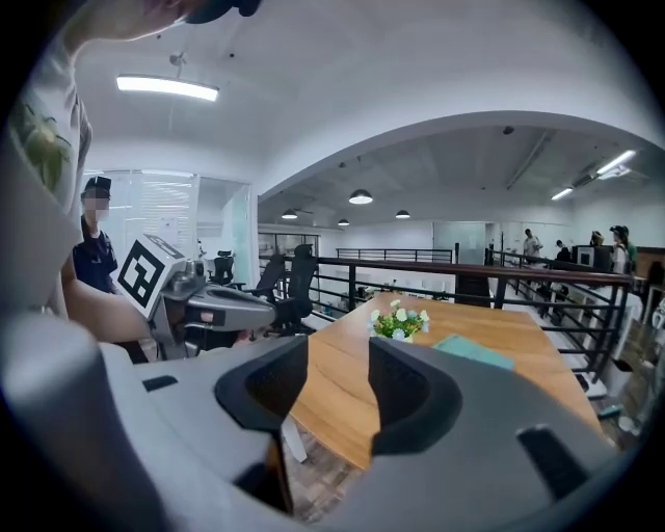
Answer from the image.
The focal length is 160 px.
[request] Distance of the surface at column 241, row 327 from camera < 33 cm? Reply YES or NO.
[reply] YES
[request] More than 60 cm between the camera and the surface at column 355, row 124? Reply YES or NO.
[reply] YES
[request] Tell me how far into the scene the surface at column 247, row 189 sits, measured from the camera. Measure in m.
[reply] 2.589 m
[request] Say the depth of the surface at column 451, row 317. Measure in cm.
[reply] 67.9 cm
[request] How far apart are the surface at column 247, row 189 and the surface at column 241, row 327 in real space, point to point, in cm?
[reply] 323.1 cm
